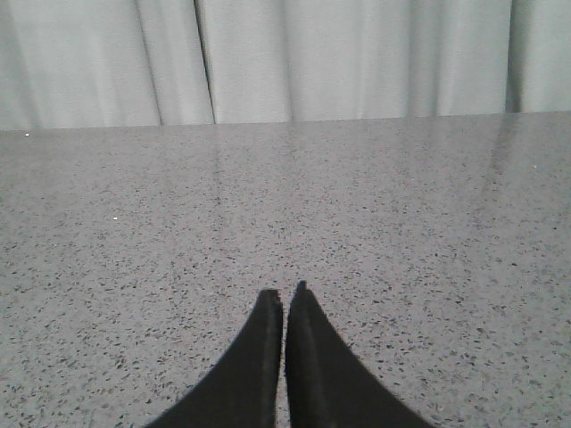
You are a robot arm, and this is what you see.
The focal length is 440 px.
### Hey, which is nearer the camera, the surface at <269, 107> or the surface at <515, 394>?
The surface at <515, 394>

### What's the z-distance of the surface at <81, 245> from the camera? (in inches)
12.5 inches

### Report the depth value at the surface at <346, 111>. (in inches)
23.8 inches

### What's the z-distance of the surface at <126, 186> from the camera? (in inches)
16.3 inches

